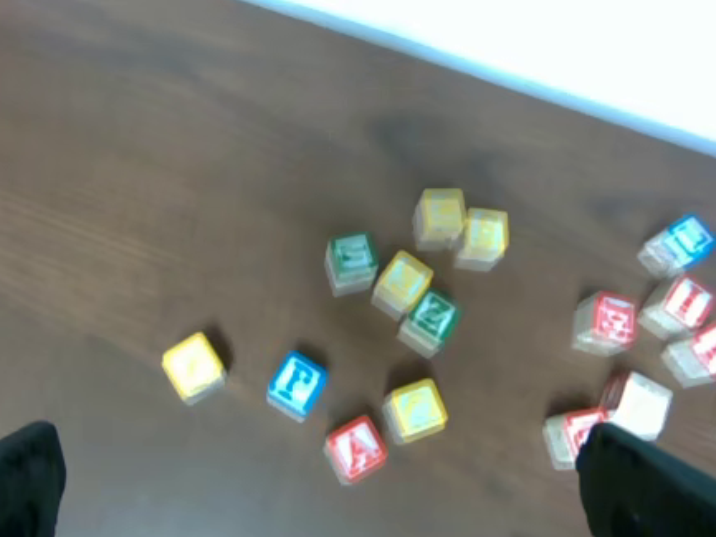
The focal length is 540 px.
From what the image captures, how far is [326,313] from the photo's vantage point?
1.320 feet

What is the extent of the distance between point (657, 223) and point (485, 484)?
264mm

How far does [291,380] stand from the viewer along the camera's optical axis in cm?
35.0

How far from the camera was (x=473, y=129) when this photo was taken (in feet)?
1.572

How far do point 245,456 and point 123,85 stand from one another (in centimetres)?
32.8

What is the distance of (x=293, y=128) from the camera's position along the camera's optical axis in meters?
0.457

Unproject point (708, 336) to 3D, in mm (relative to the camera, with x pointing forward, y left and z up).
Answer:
(402, -250, -48)

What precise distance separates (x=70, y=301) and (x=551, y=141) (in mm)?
418

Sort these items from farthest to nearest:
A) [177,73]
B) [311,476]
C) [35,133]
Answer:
[177,73], [35,133], [311,476]

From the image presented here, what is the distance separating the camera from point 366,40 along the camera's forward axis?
501 mm

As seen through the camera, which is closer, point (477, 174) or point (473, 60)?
point (477, 174)

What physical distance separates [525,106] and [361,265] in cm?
23.4

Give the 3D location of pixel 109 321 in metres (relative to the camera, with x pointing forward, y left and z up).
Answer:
(0.378, 0.181, -0.039)

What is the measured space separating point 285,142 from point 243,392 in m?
0.209

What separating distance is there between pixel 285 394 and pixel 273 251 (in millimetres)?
117

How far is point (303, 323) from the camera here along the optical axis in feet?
1.304

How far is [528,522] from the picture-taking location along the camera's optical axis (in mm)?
370

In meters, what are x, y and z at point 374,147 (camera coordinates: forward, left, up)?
(0.460, -0.013, 0.103)

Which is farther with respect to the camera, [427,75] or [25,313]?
[427,75]

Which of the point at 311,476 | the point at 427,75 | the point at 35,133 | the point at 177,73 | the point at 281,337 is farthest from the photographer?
the point at 427,75

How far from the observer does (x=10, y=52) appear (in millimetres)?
449

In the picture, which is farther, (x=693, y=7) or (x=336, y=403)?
(x=693, y=7)

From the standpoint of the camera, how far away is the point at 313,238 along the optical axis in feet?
1.386
